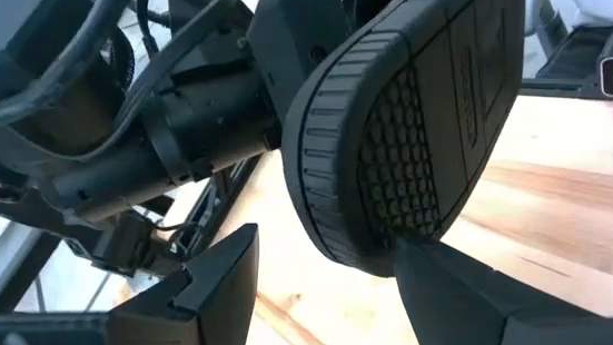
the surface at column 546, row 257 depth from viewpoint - 10.9 inches
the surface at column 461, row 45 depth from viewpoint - 4.9 inches
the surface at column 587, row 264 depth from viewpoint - 10.2 inches
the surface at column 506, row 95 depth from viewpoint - 6.5 inches
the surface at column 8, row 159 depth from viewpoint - 4.8 inches
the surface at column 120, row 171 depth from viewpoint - 6.2 inches
